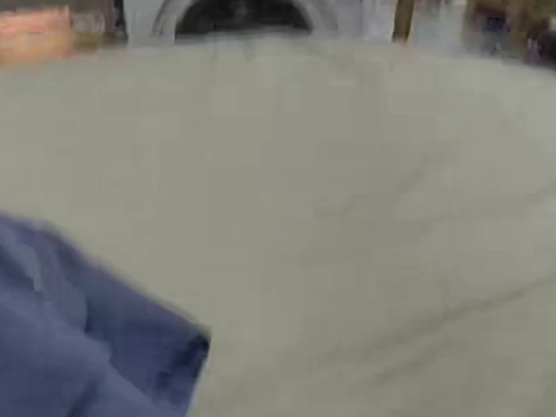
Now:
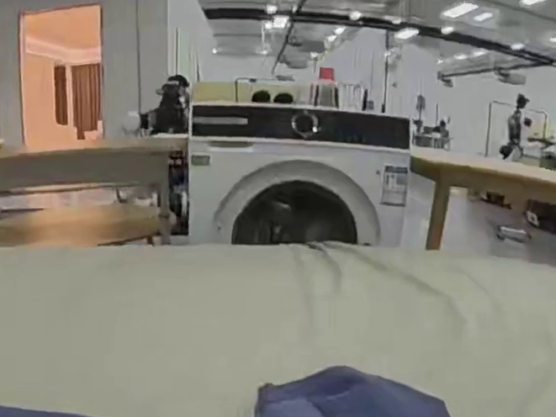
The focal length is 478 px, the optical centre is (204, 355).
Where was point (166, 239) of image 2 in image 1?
[114, 59]
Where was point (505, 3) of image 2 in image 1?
out of view
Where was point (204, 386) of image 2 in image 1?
[53, 156]
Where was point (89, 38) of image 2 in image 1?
out of view
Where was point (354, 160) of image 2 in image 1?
out of view
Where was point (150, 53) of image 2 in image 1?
out of view
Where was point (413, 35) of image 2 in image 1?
out of view
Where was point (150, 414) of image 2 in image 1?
out of view
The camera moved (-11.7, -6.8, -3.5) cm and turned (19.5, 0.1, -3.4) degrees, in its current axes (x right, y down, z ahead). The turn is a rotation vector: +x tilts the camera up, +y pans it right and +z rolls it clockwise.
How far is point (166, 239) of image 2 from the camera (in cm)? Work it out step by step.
Match in image 1: (114, 59)
Lens distortion: too large to triangulate
Estimated depth ≈ 159.1 cm
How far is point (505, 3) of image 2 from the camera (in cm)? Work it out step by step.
Match in image 1: out of view, so can't triangulate
Estimated depth ≈ 536.7 cm
